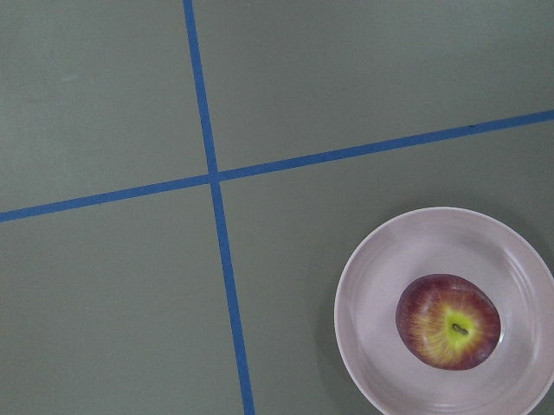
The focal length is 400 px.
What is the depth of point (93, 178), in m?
0.429
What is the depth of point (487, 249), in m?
0.379
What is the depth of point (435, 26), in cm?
42.7
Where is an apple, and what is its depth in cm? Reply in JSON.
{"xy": [447, 319], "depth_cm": 31.7}
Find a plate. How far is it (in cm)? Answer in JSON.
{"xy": [462, 242], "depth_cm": 38.3}
